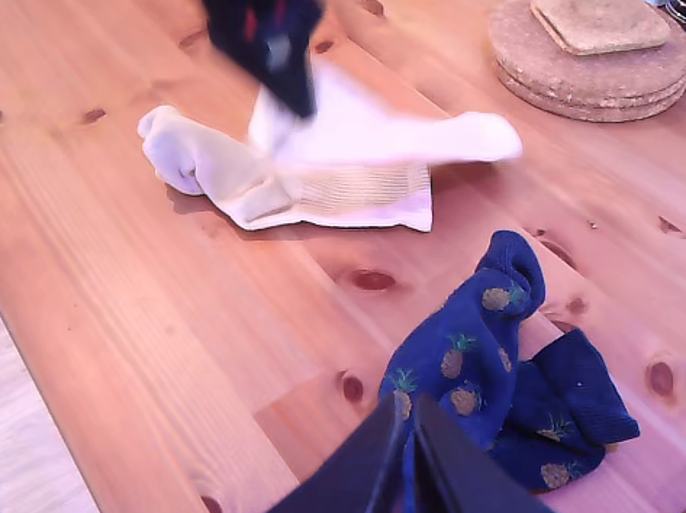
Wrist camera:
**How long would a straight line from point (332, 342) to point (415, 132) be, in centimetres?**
18.8 cm.

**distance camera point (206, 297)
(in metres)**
0.428 m.

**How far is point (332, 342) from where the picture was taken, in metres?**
0.402 m.

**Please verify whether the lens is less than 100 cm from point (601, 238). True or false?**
True.

